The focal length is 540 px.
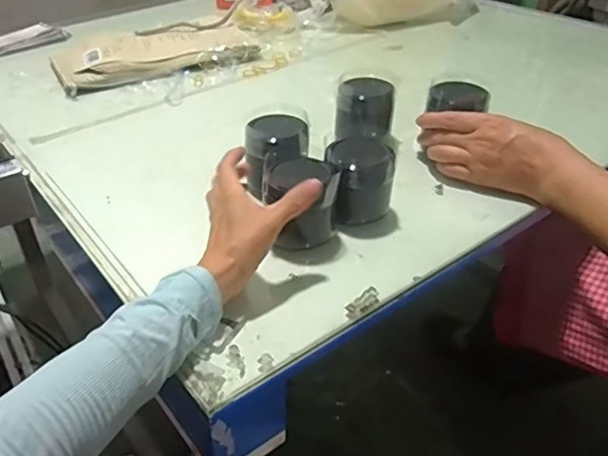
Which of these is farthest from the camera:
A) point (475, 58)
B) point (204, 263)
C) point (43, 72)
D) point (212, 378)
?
point (475, 58)

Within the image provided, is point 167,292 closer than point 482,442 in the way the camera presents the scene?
Yes

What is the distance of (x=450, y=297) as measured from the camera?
3.759 ft

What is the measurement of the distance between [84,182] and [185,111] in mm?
204

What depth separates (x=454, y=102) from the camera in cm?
63.2

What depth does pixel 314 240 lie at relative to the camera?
51.6cm

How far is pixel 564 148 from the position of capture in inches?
21.86

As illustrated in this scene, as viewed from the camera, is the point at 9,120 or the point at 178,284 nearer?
the point at 178,284

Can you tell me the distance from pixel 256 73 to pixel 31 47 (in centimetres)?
43.2

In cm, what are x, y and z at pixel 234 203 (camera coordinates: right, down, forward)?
(-5.9, -2.0, 44.4)

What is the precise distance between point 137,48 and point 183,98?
0.624 feet

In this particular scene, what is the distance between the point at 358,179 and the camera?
517mm

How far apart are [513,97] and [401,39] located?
10.29 inches

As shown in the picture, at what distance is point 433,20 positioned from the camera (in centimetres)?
103.5

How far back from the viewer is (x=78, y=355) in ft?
1.120

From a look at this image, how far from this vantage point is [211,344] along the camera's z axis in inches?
16.33

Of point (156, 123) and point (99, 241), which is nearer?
point (99, 241)

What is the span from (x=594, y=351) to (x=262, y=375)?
1.474ft

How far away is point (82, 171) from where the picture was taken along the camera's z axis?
62.0 cm

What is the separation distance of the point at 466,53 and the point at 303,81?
0.956 ft

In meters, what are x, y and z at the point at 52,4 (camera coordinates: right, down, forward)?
(-0.654, -0.581, 1.346)

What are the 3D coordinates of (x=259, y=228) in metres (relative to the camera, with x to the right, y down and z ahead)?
(-0.037, 0.000, 0.429)

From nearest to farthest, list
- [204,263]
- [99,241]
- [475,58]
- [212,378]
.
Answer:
[212,378]
[204,263]
[99,241]
[475,58]
